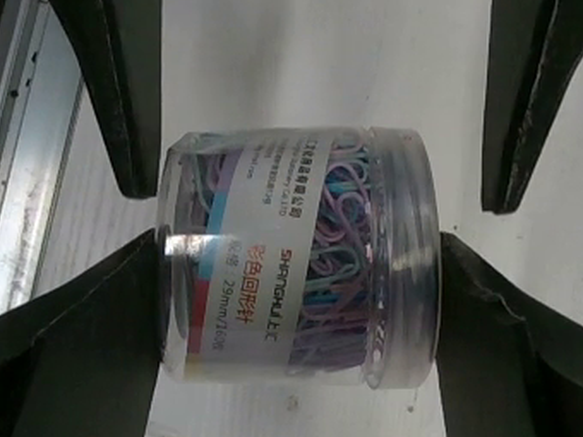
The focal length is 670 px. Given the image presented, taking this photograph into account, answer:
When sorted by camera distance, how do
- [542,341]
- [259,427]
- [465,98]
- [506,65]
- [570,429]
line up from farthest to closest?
[465,98], [259,427], [506,65], [542,341], [570,429]

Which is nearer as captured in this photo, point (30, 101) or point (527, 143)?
point (527, 143)

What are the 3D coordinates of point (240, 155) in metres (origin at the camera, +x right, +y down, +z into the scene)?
(-0.010, -0.013, 0.141)

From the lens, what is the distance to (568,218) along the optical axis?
28.9cm

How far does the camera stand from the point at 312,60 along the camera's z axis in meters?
0.286

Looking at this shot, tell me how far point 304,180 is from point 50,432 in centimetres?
6.7

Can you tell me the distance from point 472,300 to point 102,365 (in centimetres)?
6.0

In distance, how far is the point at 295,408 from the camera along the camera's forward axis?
27.1 cm

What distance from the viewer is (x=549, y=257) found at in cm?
28.6

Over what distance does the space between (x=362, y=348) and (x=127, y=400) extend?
1.81 inches

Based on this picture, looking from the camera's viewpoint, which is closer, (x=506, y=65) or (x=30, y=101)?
(x=506, y=65)

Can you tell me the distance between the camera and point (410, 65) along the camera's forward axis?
29.0 cm

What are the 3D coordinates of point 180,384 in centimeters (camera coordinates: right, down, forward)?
(-4.3, 6.5, 26.9)

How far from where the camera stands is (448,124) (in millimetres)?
288

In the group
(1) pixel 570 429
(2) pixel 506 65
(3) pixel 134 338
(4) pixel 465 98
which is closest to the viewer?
(1) pixel 570 429

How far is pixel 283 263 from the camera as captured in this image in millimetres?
130

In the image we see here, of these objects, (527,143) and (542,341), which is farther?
(527,143)

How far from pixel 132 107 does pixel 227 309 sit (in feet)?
0.159

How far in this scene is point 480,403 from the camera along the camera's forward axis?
0.104m

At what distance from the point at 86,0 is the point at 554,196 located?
0.744ft

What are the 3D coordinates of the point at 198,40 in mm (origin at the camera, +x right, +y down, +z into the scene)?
(-39, -76, 283)

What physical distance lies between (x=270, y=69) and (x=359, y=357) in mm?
174

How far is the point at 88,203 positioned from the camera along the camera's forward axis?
273 millimetres
